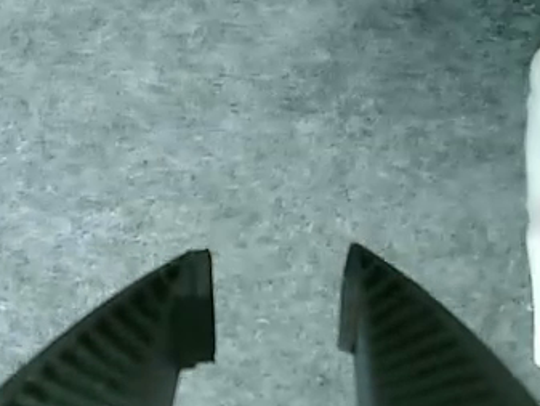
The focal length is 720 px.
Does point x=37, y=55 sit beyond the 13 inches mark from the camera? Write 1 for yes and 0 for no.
0
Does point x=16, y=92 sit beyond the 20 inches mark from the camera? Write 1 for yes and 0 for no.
0
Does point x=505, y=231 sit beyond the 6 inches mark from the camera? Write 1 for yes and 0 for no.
1
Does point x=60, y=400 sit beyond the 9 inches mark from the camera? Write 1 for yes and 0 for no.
0
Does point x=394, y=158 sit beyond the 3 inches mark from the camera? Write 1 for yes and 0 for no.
1
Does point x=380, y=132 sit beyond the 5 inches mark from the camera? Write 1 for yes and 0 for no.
1
